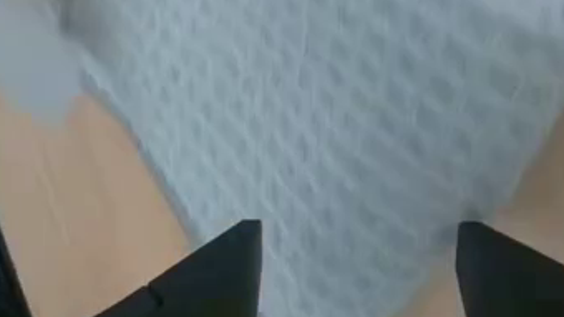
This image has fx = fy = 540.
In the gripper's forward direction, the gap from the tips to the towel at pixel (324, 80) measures 0.041 meters.
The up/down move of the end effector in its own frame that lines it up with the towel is 0.023 meters up.
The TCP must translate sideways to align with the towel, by 0.009 meters to the left.
